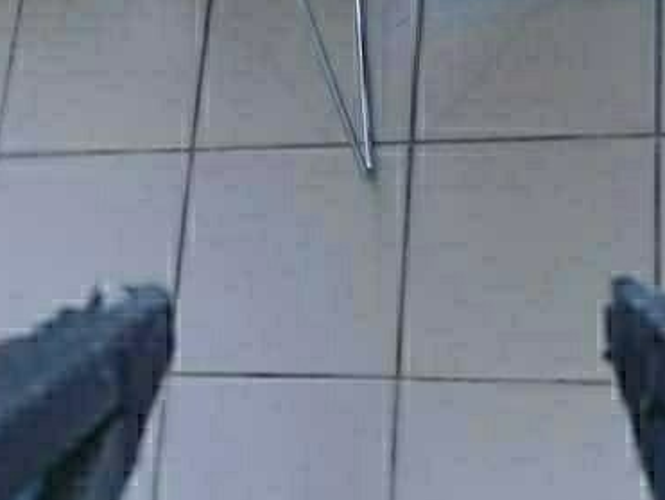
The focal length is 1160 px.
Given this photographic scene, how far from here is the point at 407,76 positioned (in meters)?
1.366

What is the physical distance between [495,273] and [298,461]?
0.994 ft

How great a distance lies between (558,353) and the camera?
123.4 cm

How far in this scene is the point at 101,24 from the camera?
1.507m

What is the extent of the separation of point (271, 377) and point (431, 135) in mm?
337

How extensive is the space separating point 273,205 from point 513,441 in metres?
0.409

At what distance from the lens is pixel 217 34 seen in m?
1.442

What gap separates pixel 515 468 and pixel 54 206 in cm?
67.2

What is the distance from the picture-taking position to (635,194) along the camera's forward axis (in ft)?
4.158

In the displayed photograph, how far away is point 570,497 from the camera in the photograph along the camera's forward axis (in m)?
1.176

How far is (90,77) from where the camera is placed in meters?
1.504

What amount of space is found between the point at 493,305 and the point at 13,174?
0.650 metres

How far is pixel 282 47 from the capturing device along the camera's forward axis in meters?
1.410

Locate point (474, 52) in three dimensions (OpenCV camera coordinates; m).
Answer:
(0.167, -0.234, 1.349)

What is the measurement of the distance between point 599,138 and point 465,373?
12.25 inches

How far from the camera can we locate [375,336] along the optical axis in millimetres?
1311

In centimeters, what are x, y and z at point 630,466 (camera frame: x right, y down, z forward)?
(30.8, 22.5, 117.1)

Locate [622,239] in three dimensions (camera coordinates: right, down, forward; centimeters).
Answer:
(32.0, -1.2, 125.1)
